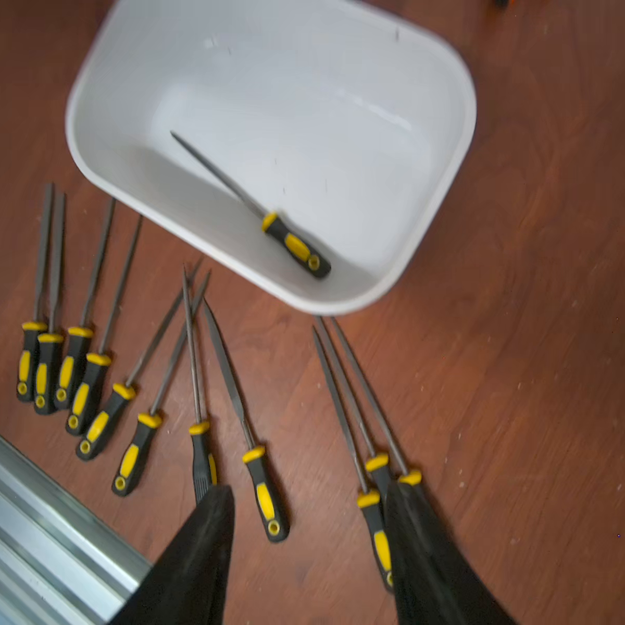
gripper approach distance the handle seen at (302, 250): 177 millimetres
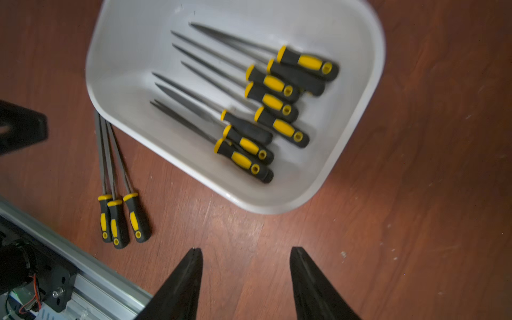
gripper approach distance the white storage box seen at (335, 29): 112 millimetres
